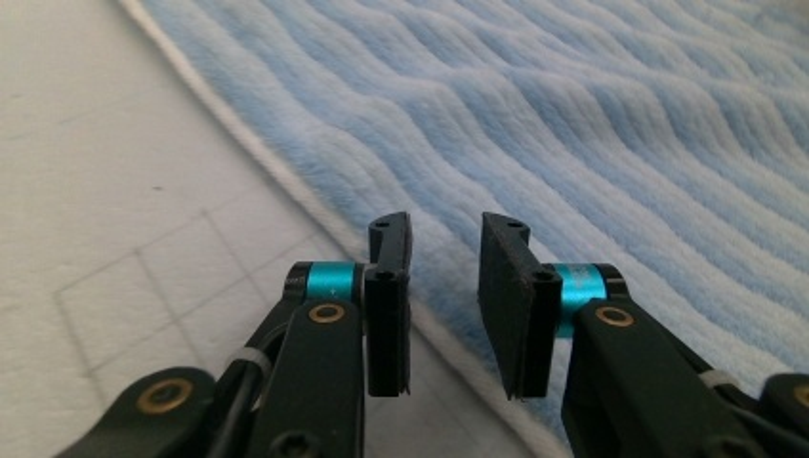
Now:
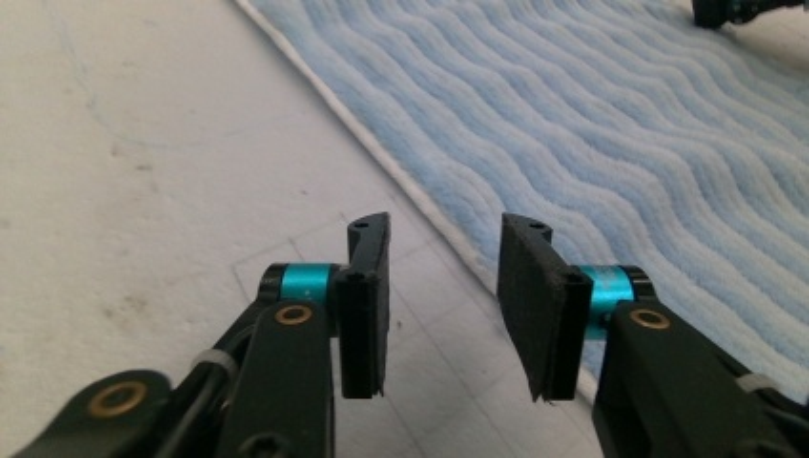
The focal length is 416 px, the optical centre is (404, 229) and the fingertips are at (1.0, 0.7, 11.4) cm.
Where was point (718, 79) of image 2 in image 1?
[660, 12]
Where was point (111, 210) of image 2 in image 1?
out of view
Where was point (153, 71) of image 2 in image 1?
out of view
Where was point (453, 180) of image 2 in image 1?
[327, 151]
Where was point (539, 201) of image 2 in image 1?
[435, 169]
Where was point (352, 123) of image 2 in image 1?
[205, 95]
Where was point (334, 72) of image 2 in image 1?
[191, 33]
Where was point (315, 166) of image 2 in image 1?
[170, 154]
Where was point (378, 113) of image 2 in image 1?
[238, 80]
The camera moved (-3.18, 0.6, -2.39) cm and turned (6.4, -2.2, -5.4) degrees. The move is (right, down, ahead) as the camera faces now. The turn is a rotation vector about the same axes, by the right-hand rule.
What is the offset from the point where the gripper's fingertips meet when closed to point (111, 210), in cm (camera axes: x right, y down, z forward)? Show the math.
In image 1: out of view, so can't triangulate
Depth by eye ≈ 13.4 cm
Right of the camera ≈ -9.6 cm
Down from the camera ≈ -0.6 cm
From the fingertips = (right, down, depth) − fingertips = (-9.6, -0.6, 13.4) − (1.0, 0.7, 11.4) = (-10.6, -1.3, 2.0) cm
If I closed now, would that point be between the fingertips? no
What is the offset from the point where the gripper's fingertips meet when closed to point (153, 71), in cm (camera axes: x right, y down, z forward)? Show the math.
In image 1: out of view, so can't triangulate
Depth by eye ≈ 17.8 cm
Right of the camera ≈ -10.9 cm
Down from the camera ≈ -6.8 cm
From the fingertips = (right, down, depth) − fingertips = (-10.9, -6.8, 17.8) − (1.0, 0.7, 11.4) = (-11.9, -7.5, 6.4) cm
If I closed now, would that point be between the fingertips? no
